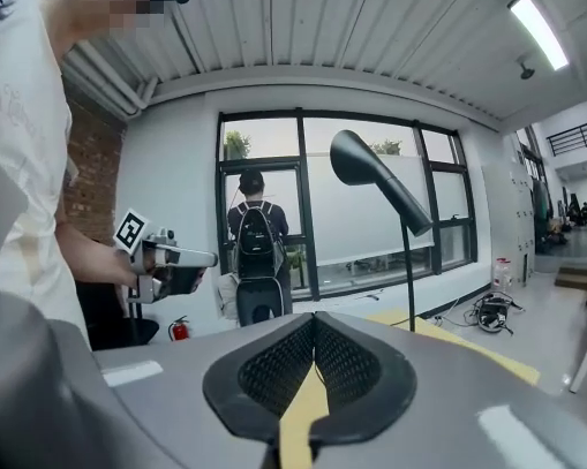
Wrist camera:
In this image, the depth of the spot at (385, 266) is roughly 6.3 feet.
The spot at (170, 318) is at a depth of 4.9 feet.
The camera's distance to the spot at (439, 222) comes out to 6.0 feet.
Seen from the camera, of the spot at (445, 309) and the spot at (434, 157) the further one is the spot at (434, 157).
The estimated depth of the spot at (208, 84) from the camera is 4.5 feet.
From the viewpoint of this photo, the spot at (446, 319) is 4.5 feet away.
